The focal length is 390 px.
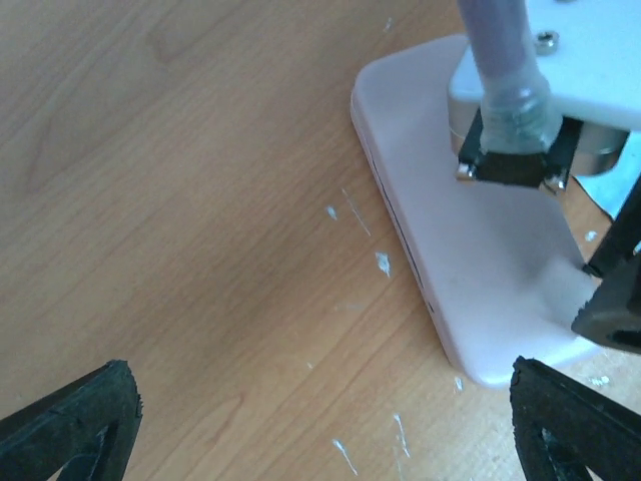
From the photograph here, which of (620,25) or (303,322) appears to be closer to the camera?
(620,25)

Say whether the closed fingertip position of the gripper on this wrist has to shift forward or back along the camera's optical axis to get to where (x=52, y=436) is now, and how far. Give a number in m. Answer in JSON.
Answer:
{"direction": "back", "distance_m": 0.028}

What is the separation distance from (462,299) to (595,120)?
10.7cm

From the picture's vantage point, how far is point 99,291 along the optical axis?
8.21 inches

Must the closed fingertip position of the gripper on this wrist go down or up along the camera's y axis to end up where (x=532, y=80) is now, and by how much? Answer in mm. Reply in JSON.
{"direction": "up", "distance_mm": 66}

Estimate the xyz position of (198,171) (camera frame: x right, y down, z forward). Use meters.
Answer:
(-0.065, -0.039, 0.216)

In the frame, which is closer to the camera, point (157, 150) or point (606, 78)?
point (606, 78)

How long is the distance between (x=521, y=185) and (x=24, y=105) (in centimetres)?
26.5

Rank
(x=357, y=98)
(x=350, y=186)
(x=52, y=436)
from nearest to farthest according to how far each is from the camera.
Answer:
(x=52, y=436) → (x=357, y=98) → (x=350, y=186)

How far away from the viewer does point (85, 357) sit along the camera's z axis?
20.4 cm

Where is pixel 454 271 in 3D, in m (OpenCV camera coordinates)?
(0.060, 0.013, 0.173)

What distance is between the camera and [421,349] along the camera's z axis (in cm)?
19.7

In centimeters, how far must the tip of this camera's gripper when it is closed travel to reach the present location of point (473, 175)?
6.3

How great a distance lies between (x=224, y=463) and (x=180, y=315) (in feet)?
0.253

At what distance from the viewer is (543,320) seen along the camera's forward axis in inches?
6.61

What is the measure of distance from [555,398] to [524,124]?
5.5cm

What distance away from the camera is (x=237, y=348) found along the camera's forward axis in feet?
0.660

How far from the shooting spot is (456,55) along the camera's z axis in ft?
0.617

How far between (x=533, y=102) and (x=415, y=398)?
0.517ft

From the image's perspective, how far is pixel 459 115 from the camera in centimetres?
9.2

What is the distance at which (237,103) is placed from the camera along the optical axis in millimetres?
221

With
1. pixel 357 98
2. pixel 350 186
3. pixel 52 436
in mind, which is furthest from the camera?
pixel 350 186

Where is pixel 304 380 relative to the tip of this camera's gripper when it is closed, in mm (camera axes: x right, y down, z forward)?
(-8, 35, 102)

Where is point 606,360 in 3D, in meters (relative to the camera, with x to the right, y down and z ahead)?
(0.144, 0.059, 0.193)

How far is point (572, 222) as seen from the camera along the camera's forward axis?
20.3 centimetres

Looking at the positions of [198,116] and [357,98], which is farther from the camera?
[198,116]

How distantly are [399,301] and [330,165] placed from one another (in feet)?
0.264
